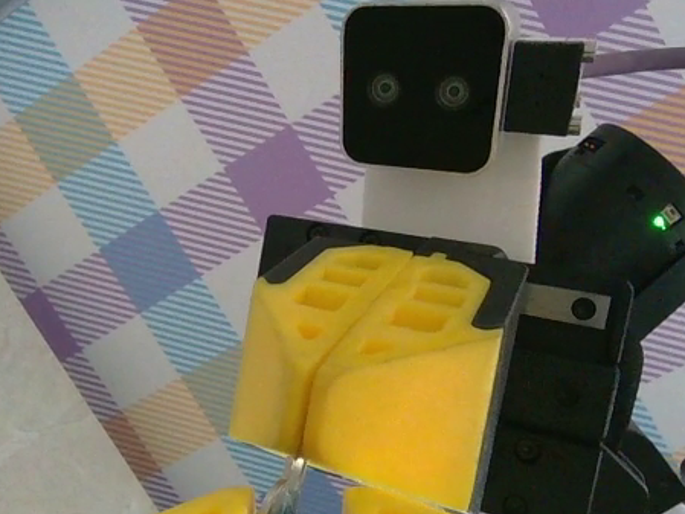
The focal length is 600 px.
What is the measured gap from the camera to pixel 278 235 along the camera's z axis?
176 mm

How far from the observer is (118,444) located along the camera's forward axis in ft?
2.311

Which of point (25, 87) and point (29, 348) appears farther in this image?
point (25, 87)

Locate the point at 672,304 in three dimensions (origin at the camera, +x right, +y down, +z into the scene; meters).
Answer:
(0.126, 0.018, 0.237)

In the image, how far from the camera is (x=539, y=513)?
15.5 centimetres

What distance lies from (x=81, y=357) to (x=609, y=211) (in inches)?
25.15

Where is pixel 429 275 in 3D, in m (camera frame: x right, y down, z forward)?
(0.020, 0.004, 0.141)

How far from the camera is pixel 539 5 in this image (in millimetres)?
628

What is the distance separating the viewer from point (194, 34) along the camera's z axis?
0.641m

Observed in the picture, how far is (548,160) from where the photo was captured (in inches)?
9.52

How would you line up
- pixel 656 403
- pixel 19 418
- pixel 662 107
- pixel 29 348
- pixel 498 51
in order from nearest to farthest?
pixel 498 51 → pixel 19 418 → pixel 29 348 → pixel 662 107 → pixel 656 403

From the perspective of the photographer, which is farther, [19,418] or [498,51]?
[19,418]

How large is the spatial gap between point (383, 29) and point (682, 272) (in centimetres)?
15.0

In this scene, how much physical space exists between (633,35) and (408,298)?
2.022ft

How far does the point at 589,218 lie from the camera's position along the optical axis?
0.721 ft

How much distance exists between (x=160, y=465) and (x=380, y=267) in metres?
0.662

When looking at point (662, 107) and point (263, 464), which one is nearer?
point (662, 107)

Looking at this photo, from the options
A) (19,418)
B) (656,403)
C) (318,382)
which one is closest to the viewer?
(318,382)

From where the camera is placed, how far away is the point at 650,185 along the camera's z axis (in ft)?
0.710

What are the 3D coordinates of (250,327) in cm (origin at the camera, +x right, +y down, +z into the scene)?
(-1.8, 1.4, 11.9)

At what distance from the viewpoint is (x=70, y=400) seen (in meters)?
0.599

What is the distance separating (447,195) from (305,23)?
0.522m

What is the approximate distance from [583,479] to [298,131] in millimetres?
545
